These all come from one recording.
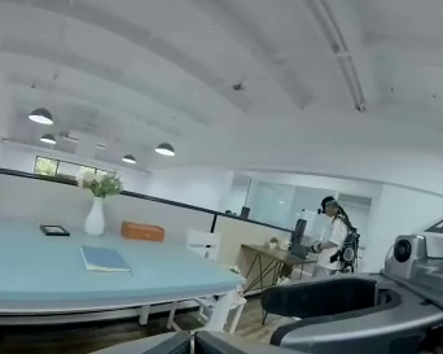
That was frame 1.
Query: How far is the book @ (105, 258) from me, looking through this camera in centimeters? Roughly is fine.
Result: 55 cm
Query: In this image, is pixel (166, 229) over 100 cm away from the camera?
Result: yes
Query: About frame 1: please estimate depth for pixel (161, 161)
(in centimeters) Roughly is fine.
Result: 623 cm
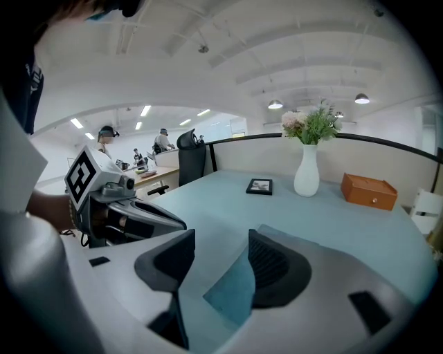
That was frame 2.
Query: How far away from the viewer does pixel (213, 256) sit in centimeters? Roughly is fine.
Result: 20 cm
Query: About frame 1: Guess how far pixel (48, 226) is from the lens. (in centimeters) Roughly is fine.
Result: 71 cm
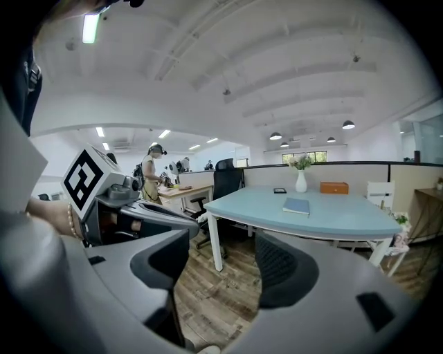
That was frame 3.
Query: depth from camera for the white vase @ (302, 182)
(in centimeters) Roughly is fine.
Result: 78 cm
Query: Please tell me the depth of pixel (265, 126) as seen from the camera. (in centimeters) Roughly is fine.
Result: 483 cm
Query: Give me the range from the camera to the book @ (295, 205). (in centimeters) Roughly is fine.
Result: 54 cm
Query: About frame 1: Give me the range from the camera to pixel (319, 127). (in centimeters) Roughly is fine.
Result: 392 cm
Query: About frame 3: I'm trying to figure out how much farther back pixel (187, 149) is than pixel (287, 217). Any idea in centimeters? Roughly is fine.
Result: 536 cm
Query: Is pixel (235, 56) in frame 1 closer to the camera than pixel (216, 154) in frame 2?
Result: no
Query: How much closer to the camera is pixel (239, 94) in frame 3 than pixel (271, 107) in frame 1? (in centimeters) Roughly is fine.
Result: 152 cm
